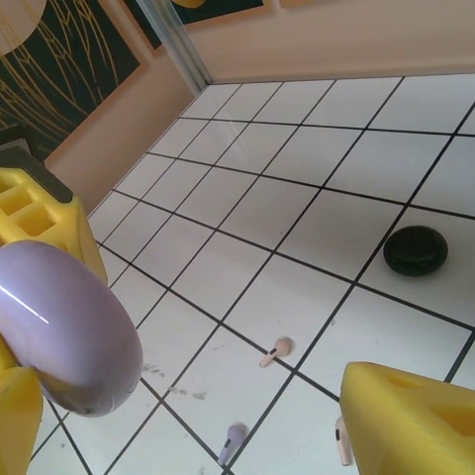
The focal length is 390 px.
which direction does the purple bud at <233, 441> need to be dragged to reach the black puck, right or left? right
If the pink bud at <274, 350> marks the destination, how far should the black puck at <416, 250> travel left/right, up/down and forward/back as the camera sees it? left by 11.6 centimetres / down by 9.2 centimetres / forward by 2.5 centimetres
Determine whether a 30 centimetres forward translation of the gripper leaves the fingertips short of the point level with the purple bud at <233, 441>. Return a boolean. false
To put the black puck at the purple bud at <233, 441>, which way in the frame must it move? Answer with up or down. down
